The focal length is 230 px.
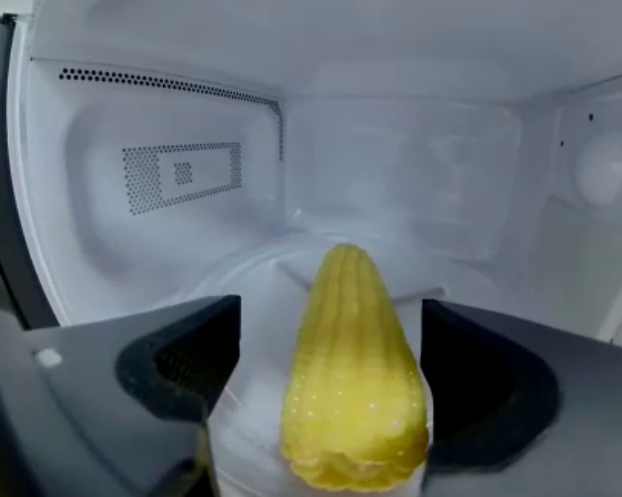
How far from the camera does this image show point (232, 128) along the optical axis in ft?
0.765

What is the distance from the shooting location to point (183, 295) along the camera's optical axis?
19.3cm

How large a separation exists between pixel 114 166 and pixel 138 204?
4.0 centimetres

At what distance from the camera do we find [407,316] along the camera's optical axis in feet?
0.587

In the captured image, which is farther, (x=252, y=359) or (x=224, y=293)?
(x=224, y=293)

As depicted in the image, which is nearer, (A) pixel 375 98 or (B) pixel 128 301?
(B) pixel 128 301

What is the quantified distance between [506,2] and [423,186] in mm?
196

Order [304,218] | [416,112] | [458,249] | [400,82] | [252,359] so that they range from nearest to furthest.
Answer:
[252,359] → [400,82] → [416,112] → [458,249] → [304,218]

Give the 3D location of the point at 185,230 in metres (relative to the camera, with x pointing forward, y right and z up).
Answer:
(0.221, -0.126, 0.013)

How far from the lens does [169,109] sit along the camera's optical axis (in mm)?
157

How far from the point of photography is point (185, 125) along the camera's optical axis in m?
0.182

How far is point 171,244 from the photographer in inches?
8.16

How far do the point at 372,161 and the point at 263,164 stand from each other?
144mm

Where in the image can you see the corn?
(354,394)

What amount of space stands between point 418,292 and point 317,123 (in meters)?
0.228

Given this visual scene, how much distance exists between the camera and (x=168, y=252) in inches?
8.00

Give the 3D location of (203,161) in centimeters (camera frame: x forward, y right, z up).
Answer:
(22.6, -11.7, 8.8)

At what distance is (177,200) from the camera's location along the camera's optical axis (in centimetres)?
21.0

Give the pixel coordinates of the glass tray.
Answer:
[241, 442]
